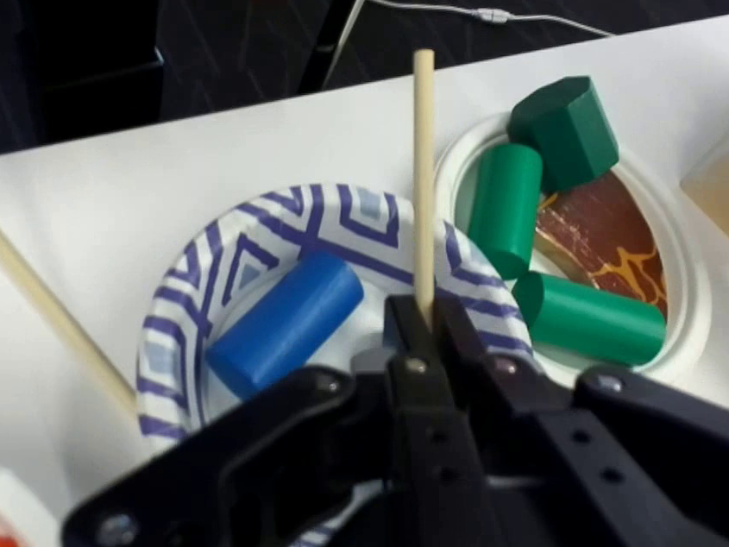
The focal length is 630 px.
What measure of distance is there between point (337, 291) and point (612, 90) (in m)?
0.248

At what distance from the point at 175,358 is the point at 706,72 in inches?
15.69

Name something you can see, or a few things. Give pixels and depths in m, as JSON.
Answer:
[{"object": "thin wooden chopstick", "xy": [424, 172], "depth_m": 0.174}]

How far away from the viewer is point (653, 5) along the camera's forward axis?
79.24 inches

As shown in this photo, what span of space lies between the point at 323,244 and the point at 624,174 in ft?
0.596

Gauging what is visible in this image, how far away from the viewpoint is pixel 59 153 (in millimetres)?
253

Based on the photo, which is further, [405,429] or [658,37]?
[658,37]

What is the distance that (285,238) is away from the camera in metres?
0.247

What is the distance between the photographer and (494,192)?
29.1 cm

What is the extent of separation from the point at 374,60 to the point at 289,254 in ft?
4.301

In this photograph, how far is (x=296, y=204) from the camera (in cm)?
24.1

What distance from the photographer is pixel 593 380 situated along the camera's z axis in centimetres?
12.5

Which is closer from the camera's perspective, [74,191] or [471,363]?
[471,363]

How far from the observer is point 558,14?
1822 mm

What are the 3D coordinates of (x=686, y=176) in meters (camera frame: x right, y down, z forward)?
(0.187, -0.057, 0.389)

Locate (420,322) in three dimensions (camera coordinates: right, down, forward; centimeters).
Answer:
(1.3, 1.2, 15.3)

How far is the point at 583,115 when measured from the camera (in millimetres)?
299

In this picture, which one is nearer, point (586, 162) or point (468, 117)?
point (586, 162)
